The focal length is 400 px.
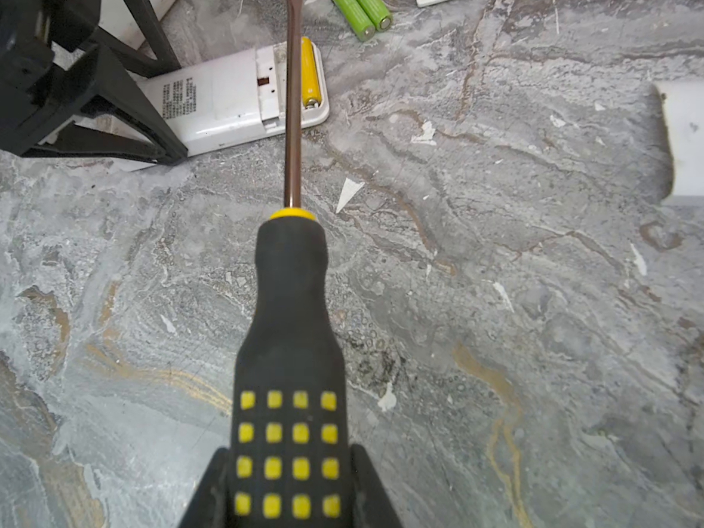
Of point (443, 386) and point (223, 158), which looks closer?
point (443, 386)

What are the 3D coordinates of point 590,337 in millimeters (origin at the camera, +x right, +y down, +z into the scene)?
(93, 27, 182)

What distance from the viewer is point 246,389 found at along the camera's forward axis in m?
0.075

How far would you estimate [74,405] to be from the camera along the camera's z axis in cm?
18.6

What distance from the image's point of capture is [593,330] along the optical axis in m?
0.183

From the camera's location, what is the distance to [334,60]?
23.1 centimetres

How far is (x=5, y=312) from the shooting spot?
0.663 ft

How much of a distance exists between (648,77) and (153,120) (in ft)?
0.774

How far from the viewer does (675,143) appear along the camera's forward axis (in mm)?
190

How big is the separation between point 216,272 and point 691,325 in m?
0.201

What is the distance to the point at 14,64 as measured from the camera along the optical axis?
115 mm

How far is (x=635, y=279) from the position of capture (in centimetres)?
18.8

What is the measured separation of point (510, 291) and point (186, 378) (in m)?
0.153

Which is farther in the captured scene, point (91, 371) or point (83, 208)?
point (83, 208)

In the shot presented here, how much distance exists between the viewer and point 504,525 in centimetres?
16.6

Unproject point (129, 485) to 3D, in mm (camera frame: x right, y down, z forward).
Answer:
(-103, 95, 175)

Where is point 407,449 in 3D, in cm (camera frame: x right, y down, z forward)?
(2.0, 7.0, 17.4)

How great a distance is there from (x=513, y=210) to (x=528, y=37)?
95 millimetres

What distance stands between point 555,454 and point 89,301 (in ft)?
0.738

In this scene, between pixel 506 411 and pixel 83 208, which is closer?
pixel 506 411

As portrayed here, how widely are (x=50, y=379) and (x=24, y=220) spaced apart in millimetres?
97
